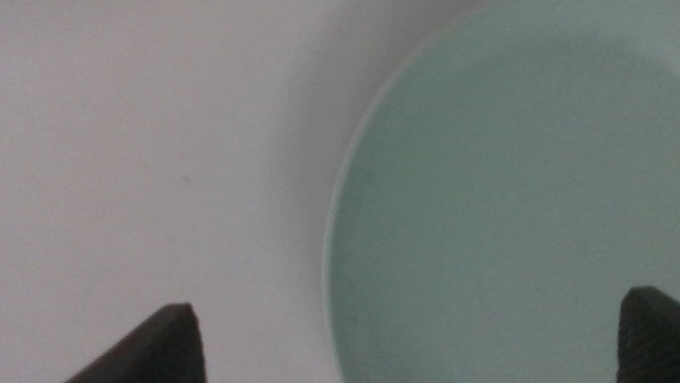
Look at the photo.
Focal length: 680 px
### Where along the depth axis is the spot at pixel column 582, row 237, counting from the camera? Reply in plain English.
The distance between the lens and the spot at pixel column 582, row 237 is 239 mm.

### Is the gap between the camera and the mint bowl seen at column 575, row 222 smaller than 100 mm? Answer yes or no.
no

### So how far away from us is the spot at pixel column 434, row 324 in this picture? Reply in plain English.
The camera sees the spot at pixel column 434, row 324 at a depth of 228 mm.

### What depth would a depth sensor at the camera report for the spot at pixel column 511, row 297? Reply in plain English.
The spot at pixel column 511, row 297 is at a depth of 233 mm.

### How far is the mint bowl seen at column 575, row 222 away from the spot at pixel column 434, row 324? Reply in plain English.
The vector from the mint bowl seen at column 575, row 222 to the spot at pixel column 434, row 324 has a length of 63 mm.

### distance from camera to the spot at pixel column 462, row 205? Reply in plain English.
In this image, the depth of the spot at pixel column 462, row 205 is roughly 232 mm.

